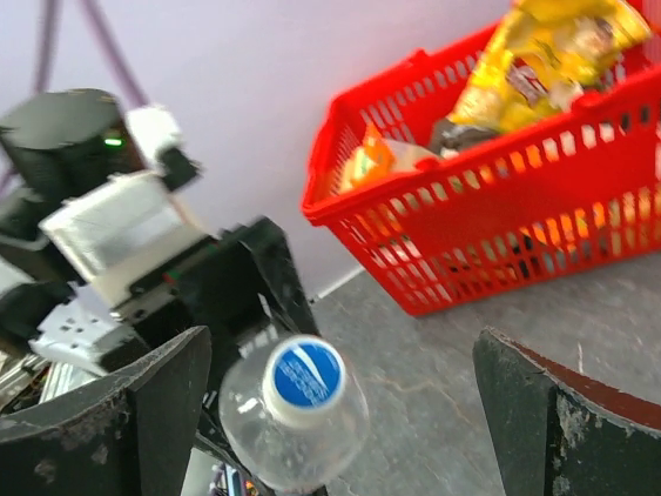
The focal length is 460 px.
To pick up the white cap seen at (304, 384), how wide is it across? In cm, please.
2.9cm
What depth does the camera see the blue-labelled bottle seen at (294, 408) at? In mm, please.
162mm
